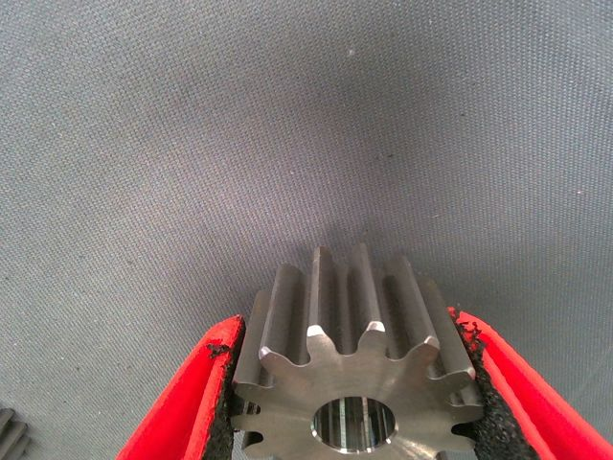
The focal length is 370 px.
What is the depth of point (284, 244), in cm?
10.8
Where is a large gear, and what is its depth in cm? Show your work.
Location: (354, 368)
Opposite edges: (241, 352), (465, 352)
Apparent size = 465 - 241 = 224 px
Physical size ≈ 4.4 cm
Distance = focal length · physical size / apparent size = 370 · 4.4 / 224 = 7.3 cm
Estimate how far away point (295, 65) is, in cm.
8.9
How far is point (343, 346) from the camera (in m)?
0.067
